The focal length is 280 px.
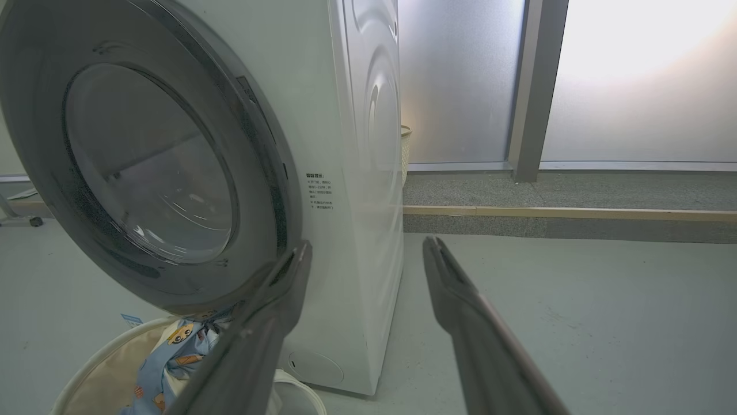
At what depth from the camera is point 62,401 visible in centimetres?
38.7

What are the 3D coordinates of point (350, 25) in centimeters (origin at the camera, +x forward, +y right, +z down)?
(31.4, -1.8, -20.3)

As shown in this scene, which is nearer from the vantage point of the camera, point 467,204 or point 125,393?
point 125,393

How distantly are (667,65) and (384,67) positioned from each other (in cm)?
126.3

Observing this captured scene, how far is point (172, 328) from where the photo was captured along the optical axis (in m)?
0.48

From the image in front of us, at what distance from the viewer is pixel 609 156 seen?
1.20m

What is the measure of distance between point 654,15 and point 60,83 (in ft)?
5.49

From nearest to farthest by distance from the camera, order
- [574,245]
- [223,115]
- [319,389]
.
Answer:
1. [223,115]
2. [319,389]
3. [574,245]

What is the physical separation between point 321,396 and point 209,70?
1.997ft

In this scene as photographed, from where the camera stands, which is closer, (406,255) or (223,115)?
(223,115)

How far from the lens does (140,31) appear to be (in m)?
0.29

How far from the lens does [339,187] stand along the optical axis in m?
0.35

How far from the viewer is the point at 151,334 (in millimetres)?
528

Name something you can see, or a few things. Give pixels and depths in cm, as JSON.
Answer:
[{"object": "basket", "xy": [98, 369], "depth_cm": 45.5}, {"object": "washing machine", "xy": [357, 173], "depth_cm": 37.8}, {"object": "clothes", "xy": [172, 352], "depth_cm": 42.7}]

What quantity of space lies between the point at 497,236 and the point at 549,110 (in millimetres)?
520

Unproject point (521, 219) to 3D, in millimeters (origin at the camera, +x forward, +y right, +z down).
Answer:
(1030, 571, 51)

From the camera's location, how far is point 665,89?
1.04m

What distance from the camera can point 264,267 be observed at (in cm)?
38.3
